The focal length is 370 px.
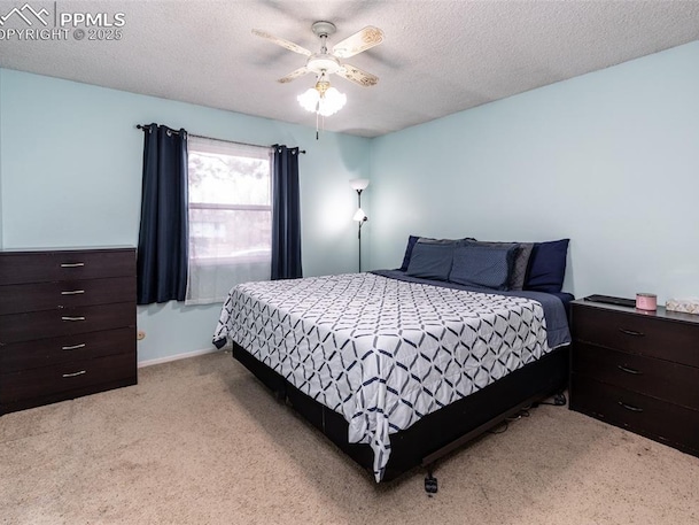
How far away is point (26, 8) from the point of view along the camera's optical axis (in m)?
2.03

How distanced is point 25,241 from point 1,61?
131 cm

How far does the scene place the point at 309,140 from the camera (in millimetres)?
4379

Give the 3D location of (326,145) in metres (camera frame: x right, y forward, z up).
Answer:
(-0.28, 4.54, 1.45)

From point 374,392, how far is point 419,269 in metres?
2.16

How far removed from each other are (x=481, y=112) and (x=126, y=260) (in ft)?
11.4

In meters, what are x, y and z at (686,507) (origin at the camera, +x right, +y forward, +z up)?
(1.51, 1.63, -1.09)

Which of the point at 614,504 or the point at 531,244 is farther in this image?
the point at 531,244

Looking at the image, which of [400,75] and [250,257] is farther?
[250,257]

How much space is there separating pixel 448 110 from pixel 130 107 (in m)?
3.03

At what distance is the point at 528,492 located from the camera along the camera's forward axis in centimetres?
172

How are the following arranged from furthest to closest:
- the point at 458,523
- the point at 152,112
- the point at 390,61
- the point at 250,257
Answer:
the point at 250,257 > the point at 152,112 > the point at 390,61 > the point at 458,523

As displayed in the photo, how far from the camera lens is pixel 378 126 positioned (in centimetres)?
438

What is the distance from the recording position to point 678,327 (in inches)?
81.4

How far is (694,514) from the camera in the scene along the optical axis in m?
1.59

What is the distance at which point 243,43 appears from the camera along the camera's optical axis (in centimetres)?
238

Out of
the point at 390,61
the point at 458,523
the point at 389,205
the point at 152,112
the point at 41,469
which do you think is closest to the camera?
the point at 458,523

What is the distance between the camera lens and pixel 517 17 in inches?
82.6

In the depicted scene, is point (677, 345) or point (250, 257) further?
point (250, 257)

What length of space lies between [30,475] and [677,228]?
13.4 ft

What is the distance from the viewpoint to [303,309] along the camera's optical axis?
7.32 feet

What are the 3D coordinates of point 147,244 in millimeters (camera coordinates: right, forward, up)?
(-1831, 3312, 166)

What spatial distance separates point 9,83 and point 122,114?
73 centimetres
